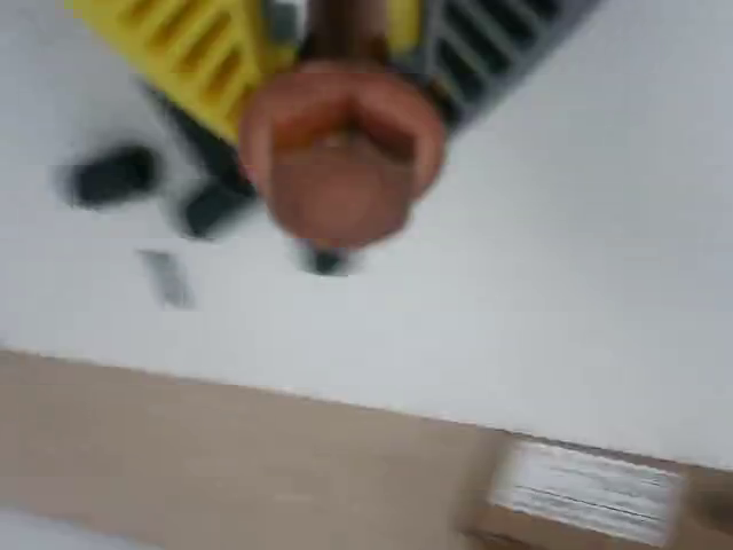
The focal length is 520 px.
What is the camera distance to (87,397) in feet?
0.890

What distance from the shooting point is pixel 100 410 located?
10.50 inches

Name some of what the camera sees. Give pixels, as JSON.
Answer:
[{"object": "copper bolt", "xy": [341, 156]}]

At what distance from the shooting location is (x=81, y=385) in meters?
0.276

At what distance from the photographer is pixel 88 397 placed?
0.271 m

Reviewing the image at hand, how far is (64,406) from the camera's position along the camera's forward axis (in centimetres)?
26.4
